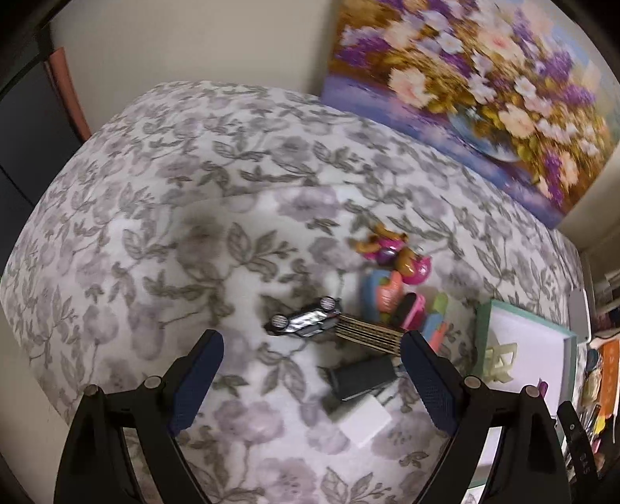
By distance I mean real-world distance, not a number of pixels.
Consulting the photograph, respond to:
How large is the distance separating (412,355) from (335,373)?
3.82 inches

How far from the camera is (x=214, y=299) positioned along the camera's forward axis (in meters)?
0.23

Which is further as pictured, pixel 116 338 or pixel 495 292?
pixel 495 292

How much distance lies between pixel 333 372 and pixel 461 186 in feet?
1.18

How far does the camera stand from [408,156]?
1.167ft

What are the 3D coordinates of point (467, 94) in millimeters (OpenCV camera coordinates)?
(263, -272, 275)

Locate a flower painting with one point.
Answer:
(476, 87)

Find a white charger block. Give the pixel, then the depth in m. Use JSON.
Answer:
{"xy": [364, 423], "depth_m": 0.163}

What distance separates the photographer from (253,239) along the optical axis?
0.857 ft

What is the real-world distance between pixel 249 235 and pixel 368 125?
29.6cm

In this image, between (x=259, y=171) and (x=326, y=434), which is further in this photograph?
(x=259, y=171)

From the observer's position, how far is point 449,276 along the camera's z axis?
0.26 meters

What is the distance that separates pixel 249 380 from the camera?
19.5 cm

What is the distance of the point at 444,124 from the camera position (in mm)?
340

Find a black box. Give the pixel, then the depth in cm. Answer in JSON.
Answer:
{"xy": [361, 378], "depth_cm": 17.0}

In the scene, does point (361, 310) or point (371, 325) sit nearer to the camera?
point (371, 325)

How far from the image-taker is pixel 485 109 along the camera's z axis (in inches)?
10.92

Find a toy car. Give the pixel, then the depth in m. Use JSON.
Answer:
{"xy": [306, 321], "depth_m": 0.198}

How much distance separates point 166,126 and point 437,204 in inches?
18.99

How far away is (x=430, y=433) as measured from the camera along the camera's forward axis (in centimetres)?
17.8

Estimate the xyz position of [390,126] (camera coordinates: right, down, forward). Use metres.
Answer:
(0.149, -0.236, 0.390)
